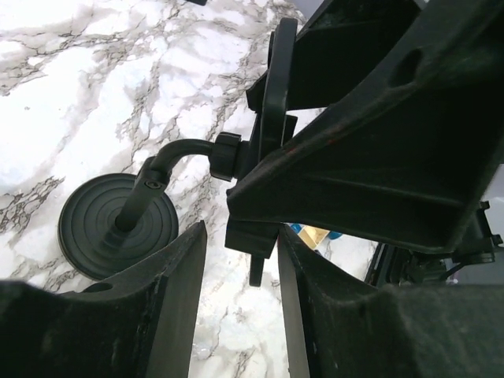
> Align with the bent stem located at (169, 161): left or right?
left
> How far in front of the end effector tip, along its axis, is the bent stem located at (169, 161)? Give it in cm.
4.9 centimeters
